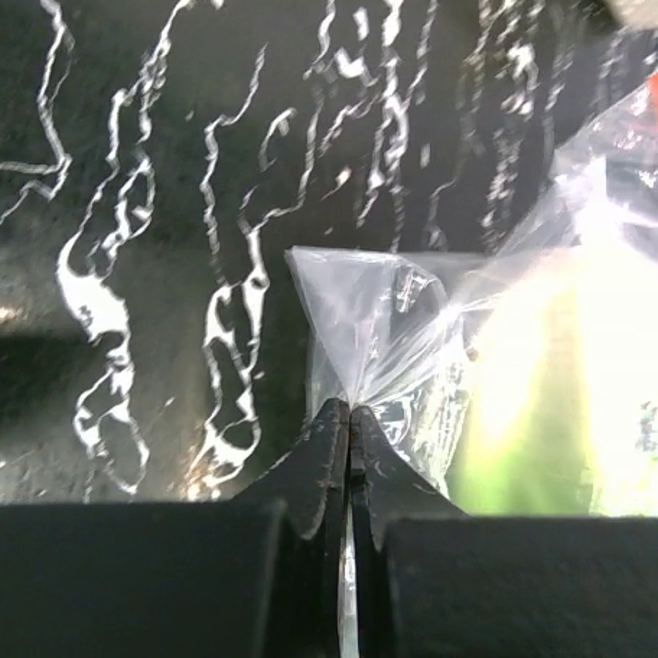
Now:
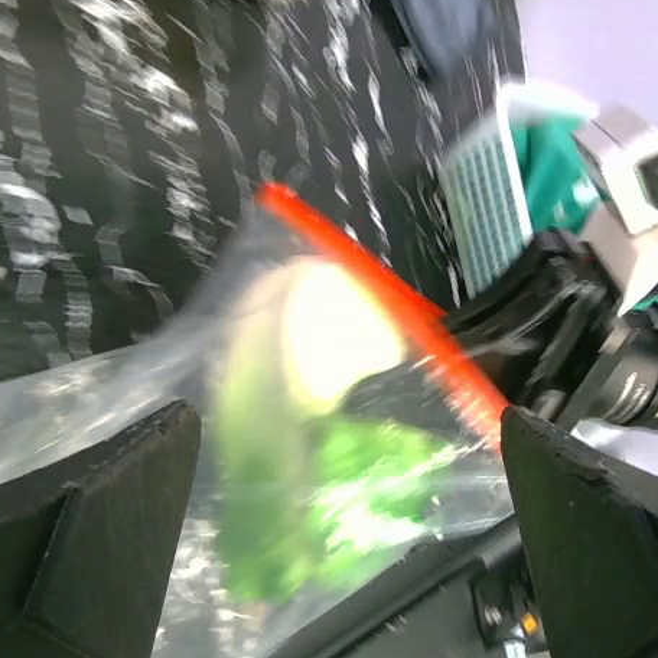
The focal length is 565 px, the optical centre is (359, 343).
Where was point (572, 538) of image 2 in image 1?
on the gripper
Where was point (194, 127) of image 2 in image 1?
[525, 121]
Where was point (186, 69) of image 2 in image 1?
[539, 62]
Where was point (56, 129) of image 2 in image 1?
[437, 62]
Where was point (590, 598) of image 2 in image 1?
on the gripper
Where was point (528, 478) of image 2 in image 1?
on the gripper
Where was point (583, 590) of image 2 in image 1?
on the gripper
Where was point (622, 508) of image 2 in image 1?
on the gripper
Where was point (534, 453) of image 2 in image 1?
on the gripper
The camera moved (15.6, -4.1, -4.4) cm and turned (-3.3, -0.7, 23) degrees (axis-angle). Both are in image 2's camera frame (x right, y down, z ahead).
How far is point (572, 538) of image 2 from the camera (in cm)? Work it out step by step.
Same point in image 1: it moves with the camera, so can't triangulate
Depth ≈ 9.9 cm
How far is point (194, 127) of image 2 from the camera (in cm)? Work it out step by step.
Same point in image 1: (525, 121)
Lens distortion: small
With the camera's turn undone = (525, 121) rotated by (3.3, 0.7, -23) degrees = (427, 32)
Parallax in x = 427 − 194 = 233 px
Pixels from centre = 427 − 359 = 68 px
Depth = (focal length × move right − pixels from centre × move ahead) / parallax = (565 × 15.6 − 68 × (-4.4)) / 233 = (8814 − (-299.2)) / 233 = 9113.2 / 233 = 39.1 cm
